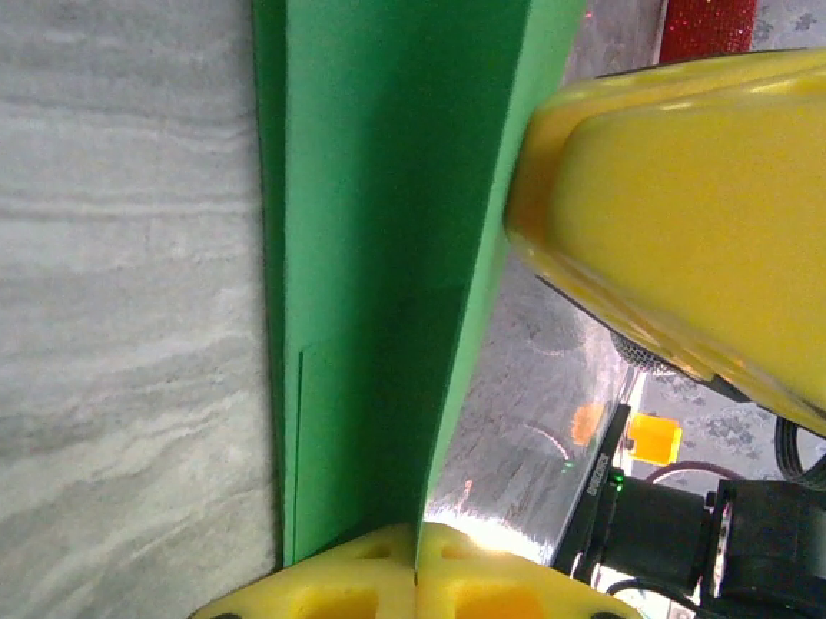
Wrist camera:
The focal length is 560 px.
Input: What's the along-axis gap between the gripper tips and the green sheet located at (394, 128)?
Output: 0.006 m
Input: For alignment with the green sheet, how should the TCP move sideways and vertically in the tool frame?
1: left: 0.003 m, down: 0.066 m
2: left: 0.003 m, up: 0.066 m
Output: 2
